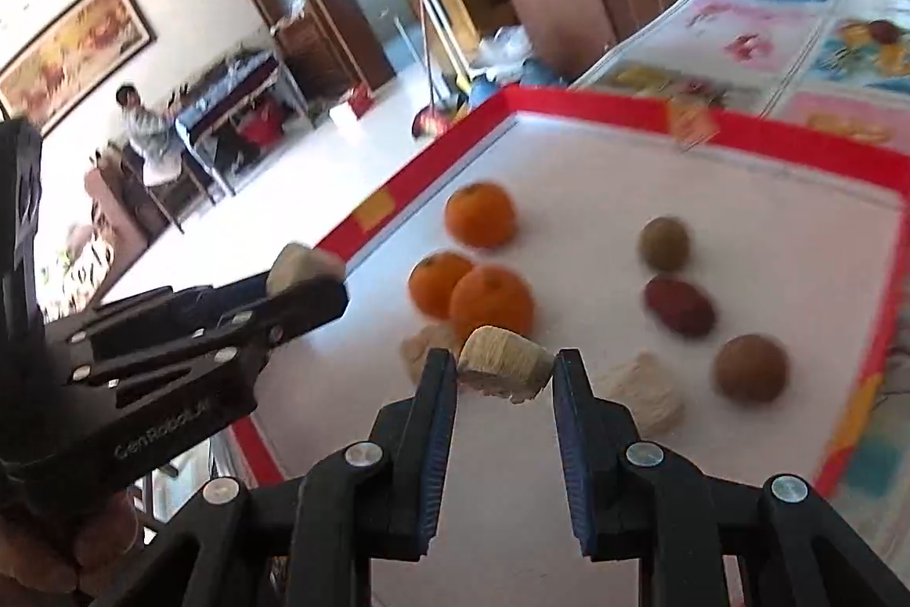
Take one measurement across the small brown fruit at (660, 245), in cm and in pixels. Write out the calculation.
True size ≈ 2.1 cm
Edge pixels: (638, 245), (690, 245)
Size in pixels = 690 - 638 = 52 px
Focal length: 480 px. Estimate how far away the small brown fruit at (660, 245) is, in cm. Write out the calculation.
Depth = focal length · true size / size in pixels = 480 · 2.1 / 52 = 19.4 cm
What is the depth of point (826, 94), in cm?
24.9
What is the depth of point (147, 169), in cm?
286.3
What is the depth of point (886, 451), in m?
0.11
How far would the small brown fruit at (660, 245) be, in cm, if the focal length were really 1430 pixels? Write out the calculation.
Depth = focal length · true size / size in pixels = 1430 · 2.1 / 52 = 57.8 cm
